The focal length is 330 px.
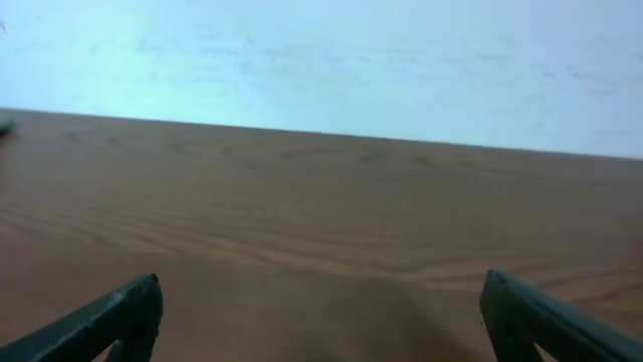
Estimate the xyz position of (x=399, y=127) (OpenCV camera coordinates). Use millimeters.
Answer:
(145, -94, 587)

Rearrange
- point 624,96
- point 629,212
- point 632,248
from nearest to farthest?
point 632,248 < point 629,212 < point 624,96

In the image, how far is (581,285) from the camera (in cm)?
31.8

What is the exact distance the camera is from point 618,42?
0.484 meters

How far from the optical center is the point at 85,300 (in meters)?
0.285

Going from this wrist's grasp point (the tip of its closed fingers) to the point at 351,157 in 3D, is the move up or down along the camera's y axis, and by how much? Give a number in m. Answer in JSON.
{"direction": "up", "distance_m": 0.071}

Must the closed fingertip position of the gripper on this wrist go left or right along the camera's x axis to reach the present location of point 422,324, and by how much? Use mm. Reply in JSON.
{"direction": "right", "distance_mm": 89}

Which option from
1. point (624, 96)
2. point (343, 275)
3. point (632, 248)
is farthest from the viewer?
point (624, 96)

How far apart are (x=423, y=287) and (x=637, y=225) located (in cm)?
31.6

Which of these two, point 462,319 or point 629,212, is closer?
point 462,319

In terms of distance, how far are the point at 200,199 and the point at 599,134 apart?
2.139 feet

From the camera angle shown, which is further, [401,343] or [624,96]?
[624,96]

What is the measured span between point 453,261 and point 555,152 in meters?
0.390

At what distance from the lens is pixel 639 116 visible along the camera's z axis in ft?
1.736

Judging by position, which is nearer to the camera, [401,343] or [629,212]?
[401,343]

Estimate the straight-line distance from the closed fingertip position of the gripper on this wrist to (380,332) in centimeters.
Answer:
20.3

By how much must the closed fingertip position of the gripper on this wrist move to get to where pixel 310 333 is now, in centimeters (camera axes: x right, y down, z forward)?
(-0.6, 9.1, 17.1)

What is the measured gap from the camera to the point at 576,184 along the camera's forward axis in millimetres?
485

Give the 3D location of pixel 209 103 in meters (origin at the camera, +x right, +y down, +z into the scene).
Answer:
(-0.206, -0.144, 0.614)

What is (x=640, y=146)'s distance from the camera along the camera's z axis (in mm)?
551

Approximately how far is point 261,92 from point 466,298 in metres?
0.461

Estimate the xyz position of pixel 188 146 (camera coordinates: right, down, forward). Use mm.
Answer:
(-222, -57, 555)

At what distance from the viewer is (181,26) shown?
553mm

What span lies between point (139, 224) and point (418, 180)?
0.375 meters

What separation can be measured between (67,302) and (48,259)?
7.1 cm

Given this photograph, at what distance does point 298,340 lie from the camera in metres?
0.260

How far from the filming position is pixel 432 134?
58.6 cm
